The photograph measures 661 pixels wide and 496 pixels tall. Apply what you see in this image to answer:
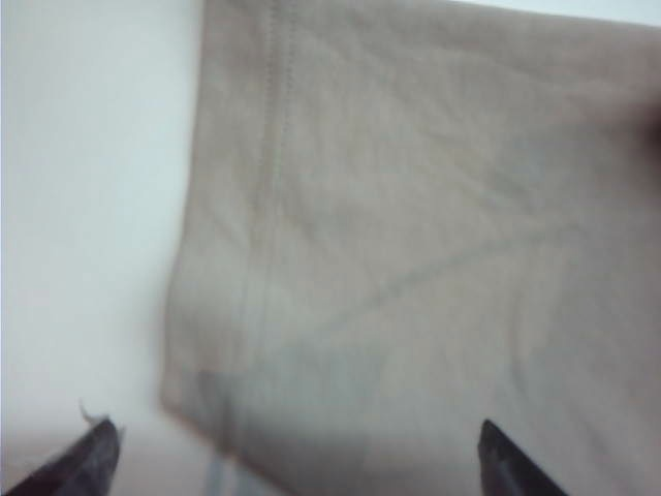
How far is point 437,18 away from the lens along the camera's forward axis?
0.495 feet

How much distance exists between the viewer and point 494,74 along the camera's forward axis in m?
0.152

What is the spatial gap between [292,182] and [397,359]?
6.4 centimetres

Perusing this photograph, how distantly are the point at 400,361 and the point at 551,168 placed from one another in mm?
79

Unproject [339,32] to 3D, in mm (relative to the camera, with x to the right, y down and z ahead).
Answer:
(0, -68, 148)

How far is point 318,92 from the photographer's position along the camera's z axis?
0.146 metres

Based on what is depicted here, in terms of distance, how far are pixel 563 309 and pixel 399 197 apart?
0.212 feet

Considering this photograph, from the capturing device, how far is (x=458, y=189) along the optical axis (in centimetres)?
15.0

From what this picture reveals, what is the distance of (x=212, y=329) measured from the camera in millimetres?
141

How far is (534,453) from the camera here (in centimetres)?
15.1

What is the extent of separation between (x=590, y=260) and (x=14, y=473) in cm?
18.7

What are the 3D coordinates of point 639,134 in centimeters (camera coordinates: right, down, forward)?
(10.0, -3.8, 15.7)

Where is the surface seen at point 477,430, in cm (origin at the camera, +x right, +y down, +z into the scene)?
(4.4, 5.7, 14.9)

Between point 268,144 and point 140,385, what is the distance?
0.267 feet

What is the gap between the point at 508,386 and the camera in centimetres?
15.0

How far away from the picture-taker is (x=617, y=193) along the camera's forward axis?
6.12 inches

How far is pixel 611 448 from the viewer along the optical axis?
15.3cm

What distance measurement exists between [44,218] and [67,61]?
4.7 cm
